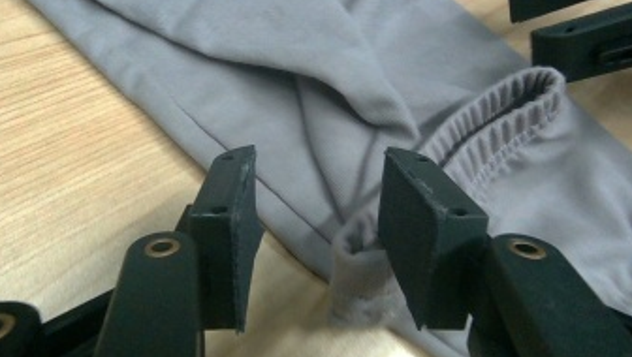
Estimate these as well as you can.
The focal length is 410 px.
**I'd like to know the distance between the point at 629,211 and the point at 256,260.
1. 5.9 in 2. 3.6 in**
1.

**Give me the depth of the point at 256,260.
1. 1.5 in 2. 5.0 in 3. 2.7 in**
2.

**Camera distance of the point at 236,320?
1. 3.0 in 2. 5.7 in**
1.

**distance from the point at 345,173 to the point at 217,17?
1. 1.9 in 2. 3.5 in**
2.

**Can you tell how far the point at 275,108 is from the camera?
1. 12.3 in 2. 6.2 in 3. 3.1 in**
2.

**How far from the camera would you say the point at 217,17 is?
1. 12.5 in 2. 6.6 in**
2.

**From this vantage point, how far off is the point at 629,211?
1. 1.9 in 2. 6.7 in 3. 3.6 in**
2.

